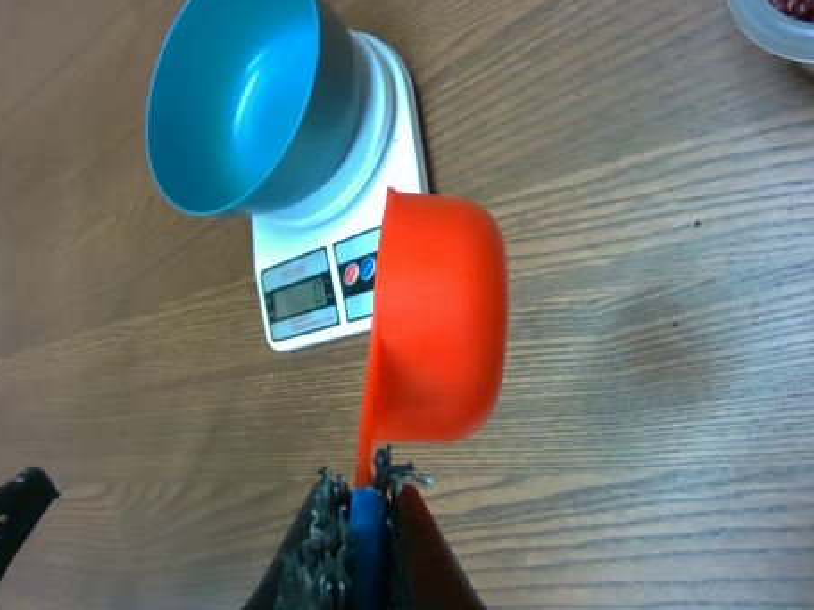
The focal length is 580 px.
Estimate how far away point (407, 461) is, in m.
0.37
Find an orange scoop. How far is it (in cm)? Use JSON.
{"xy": [445, 354], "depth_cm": 10.6}
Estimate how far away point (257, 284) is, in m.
0.47
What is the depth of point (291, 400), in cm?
43.4
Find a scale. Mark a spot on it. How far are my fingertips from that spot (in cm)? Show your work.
Where the fingertips would meet: at (381, 513), depth ≈ 9.5 cm
Scale: at (318, 238), depth ≈ 40.5 cm
Forward = object depth − fingertip depth = 40.5 − 9.5 = 31.0 cm
Right of the fingertips ≈ -4.4 cm
Down from the fingertips ≈ -7.8 cm
Straight-line distance = √(forward² + right² + down²) = √(31.0² + (-4.4)² + (-7.8)²) = 32.3 cm
